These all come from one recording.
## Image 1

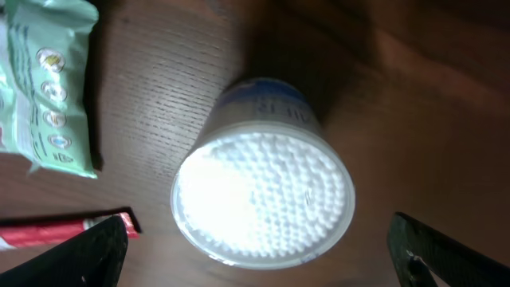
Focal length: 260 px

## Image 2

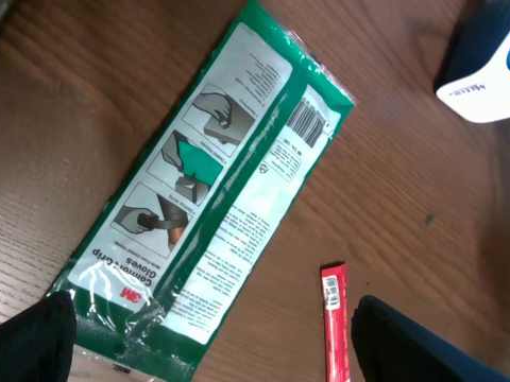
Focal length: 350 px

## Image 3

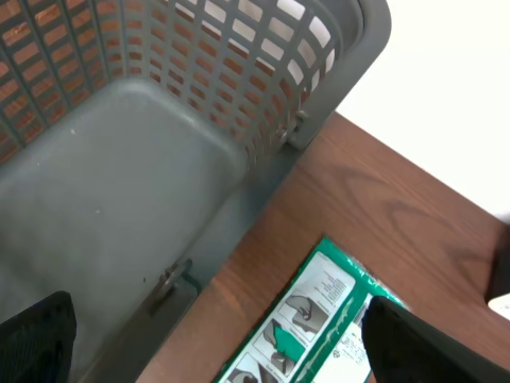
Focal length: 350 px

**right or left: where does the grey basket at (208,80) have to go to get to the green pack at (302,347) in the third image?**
right

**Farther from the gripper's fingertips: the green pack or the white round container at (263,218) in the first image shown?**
the green pack

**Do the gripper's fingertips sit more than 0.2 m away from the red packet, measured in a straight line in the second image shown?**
yes

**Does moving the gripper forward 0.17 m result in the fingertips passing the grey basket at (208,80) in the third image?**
no

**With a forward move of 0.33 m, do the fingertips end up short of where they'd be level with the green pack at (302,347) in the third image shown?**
no

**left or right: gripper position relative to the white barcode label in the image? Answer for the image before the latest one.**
left

